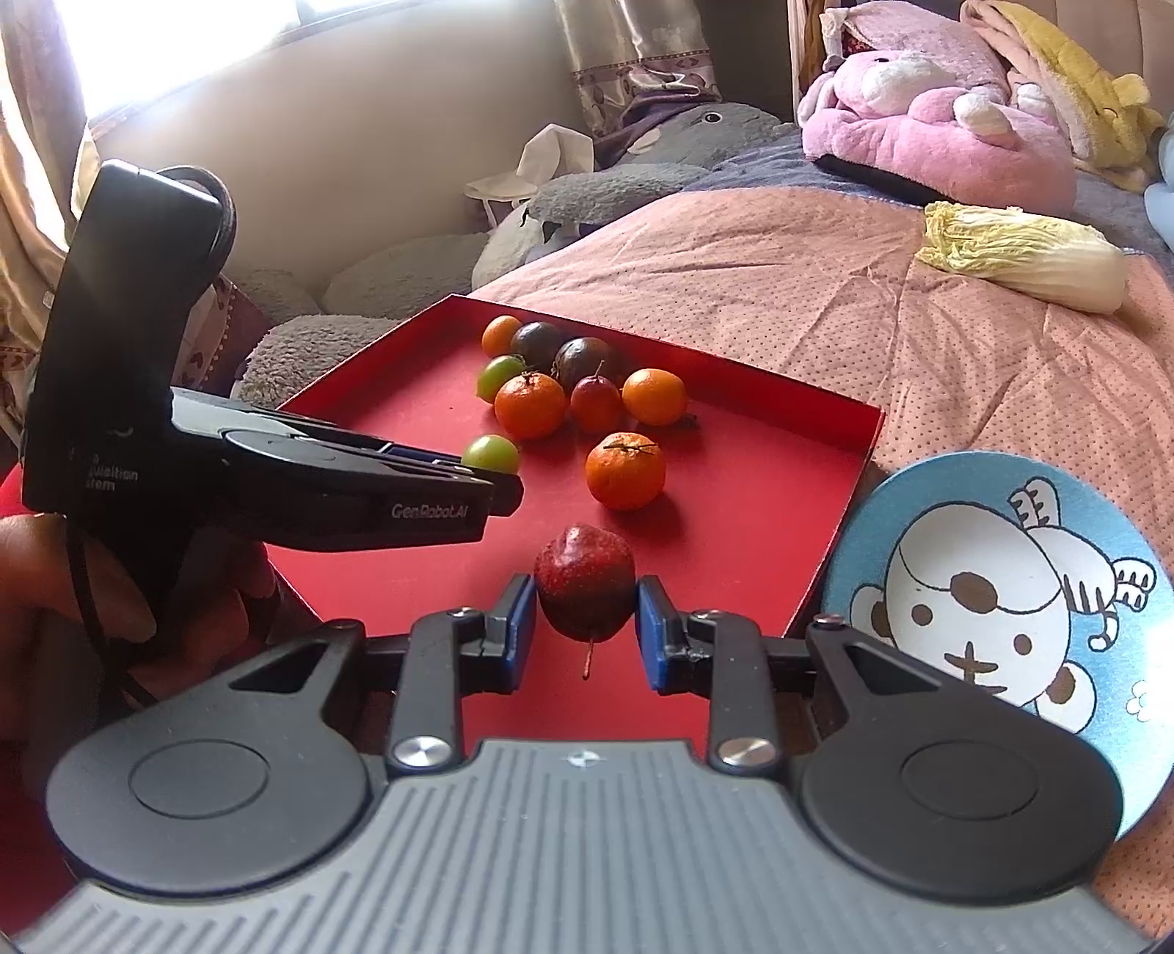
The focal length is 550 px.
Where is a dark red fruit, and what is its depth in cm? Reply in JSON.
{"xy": [585, 574], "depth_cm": 13.0}
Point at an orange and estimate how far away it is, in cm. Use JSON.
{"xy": [625, 465], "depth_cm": 25.4}
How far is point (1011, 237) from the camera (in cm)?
33.5
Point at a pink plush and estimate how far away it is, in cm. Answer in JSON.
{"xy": [890, 111], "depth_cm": 48.7}
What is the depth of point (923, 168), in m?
0.44
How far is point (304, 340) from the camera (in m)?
0.77
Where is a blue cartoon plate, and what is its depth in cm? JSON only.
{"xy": [992, 568], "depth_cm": 20.8}
